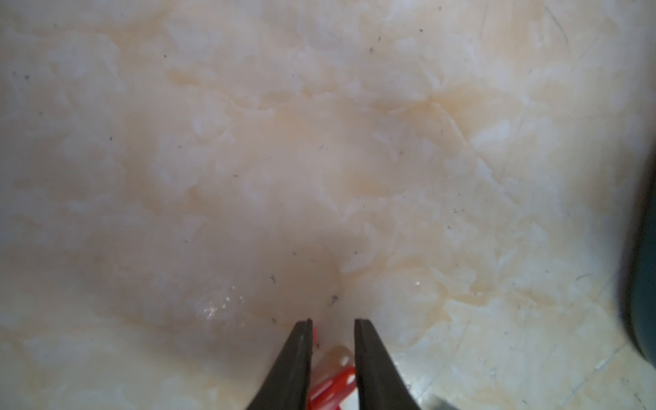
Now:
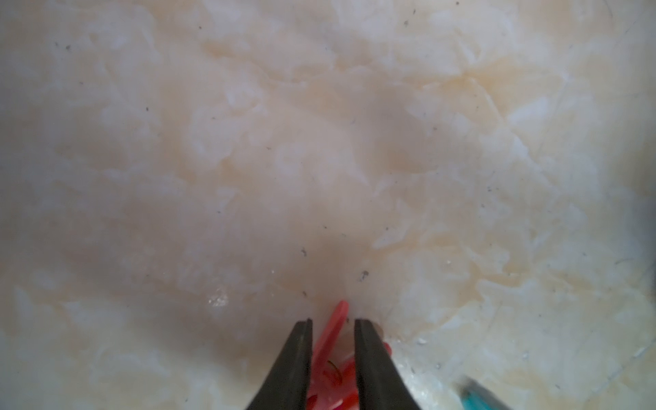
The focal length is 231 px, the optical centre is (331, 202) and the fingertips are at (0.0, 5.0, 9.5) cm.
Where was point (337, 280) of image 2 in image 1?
[306, 306]
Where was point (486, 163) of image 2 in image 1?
[452, 185]
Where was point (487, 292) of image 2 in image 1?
[455, 312]
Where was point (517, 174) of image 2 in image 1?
[481, 196]
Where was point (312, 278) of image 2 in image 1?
[281, 304]
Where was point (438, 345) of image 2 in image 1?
[408, 367]
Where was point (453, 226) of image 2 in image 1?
[420, 248]
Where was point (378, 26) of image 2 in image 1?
[344, 53]
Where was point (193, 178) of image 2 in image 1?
[159, 207]
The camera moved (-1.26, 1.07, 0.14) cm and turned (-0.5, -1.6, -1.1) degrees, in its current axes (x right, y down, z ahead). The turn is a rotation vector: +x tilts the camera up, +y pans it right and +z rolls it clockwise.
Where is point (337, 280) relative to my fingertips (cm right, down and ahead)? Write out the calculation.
Same point in image 1: (306, 306)
Lens distortion: small
With the camera's turn undone = (306, 306) rotated by (0.5, 1.6, 1.1) degrees = (311, 303)
Shift in x = 311 - 337 = -26 px
Pixels from centre = 311 - 331 = -20 px
Depth = (focal length * move right - pixels from centre * move ahead) / shift = (231 * (-1.26) - (-20) * 0.14) / (-26) = (-291.06 - (-2.8)) / (-26) = -288.26 / (-26) = 11.1 cm
Right of the camera ~ 0.3 cm
Down from the camera ~ 3.5 cm
Offset = (right, down, depth) - fingertips = (0.3, 3.5, 11.1) - (0.0, 5.0, 9.5) = (0.3, -1.5, 1.6) cm
Would the fingertips close on that exact spot? no
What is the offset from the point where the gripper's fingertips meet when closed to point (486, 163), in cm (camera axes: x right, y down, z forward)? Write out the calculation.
Same point in image 1: (452, 185)
Lens distortion: small
With the camera's turn undone = (452, 185) rotated by (0.5, 1.6, 1.1) degrees = (461, 185)
Shift in x = 461 - 486 = -25 px
Pixels from centre = 461 - 331 = 130 px
Depth = (focal length * move right - pixels from centre * move ahead) / shift = (231 * (-1.26) - 130 * 0.14) / (-25) = (-291.06 - 18.2) / (-25) = -309.26 / (-25) = 12.4 cm
Right of the camera = (x - centre x) * depth / focal length = (486 - 331) * 12.4 / 231 = 8.3 cm
Down from the camera = (y - centre y) * depth / focal length = (163 - 202) * 12.4 / 231 = -2.1 cm
Offset = (right, down, depth) - fingertips = (8.3, -2.1, 12.4) - (0.0, 5.0, 9.5) = (8.3, -7.1, 2.9) cm
Would the fingertips close on that exact spot? no
